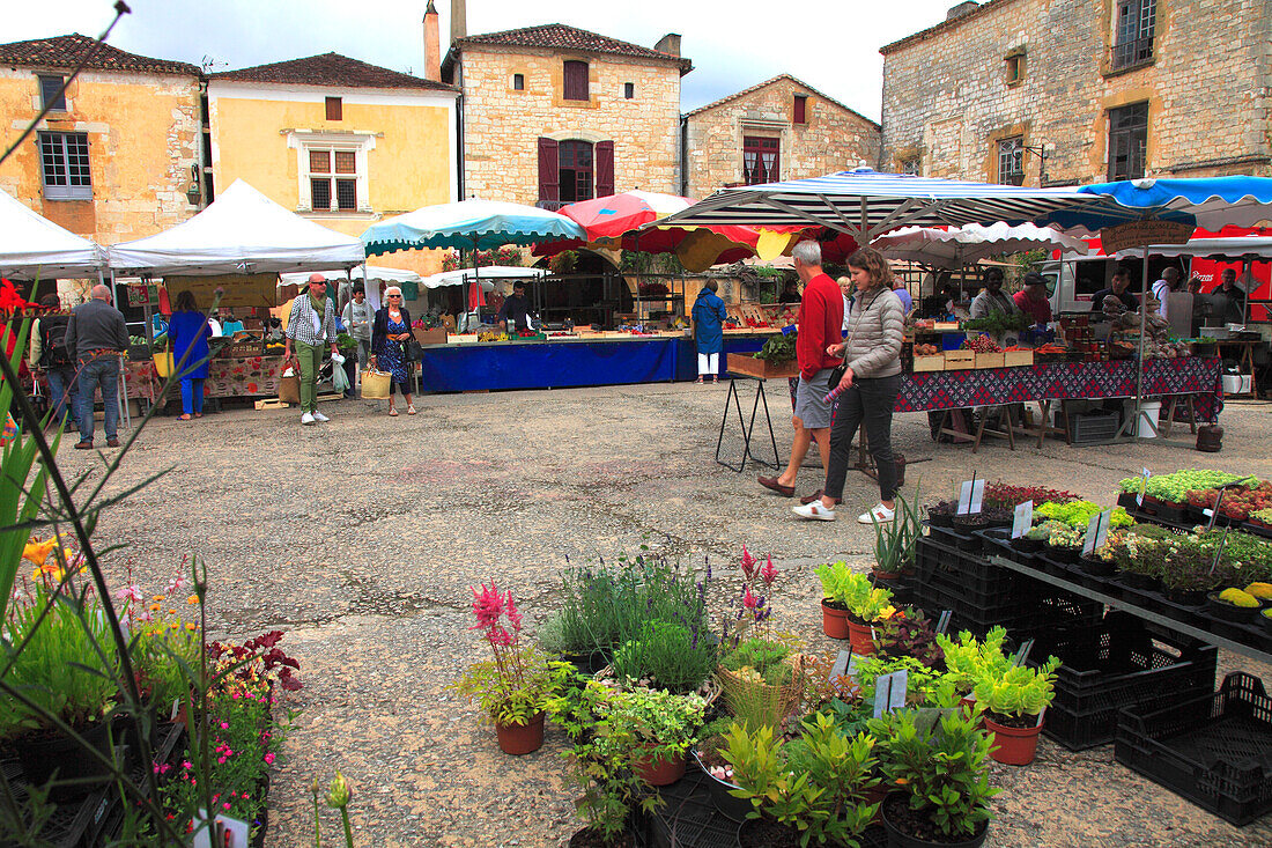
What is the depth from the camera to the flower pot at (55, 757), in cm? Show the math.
Opposite edges: (15, 746), (109, 746)
Physical span across the view ~ 24.3 cm
Span in the image = 109 - 15 = 94 px
Focal length ~ 830 px
Distance from the camera = focal length * physical span / span in the image = 830 * 24.3 / 94 = 214.6 cm
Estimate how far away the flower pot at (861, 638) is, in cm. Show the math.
Opposite edges: (857, 622), (862, 655)
Physical span across the view ~ 14.0 cm
Span in the image = sqrt((862 - 857)**2 + (655 - 622)**2) = 33 px
Distance from the camera = focal length * physical span / span in the image = 830 * 14.0 / 33 = 352.1 cm
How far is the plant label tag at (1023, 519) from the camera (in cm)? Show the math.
Opposite edges: (1025, 501), (1020, 538)
Physical span across the view ~ 14.9 cm
Span in the image = sqrt((1025 - 1020)**2 + (538 - 501)**2) = 37 px
Distance from the camera = focal length * physical span / span in the image = 830 * 14.9 / 37 = 334.2 cm
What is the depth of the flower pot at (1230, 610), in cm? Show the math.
Opposite edges: (1207, 603), (1259, 610)
Physical span across the view ~ 16.8 cm
Span in the image = sqrt((1259 - 1207)**2 + (610 - 603)**2) = 52 px
Distance from the camera = focal length * physical span / span in the image = 830 * 16.8 / 52 = 268.2 cm
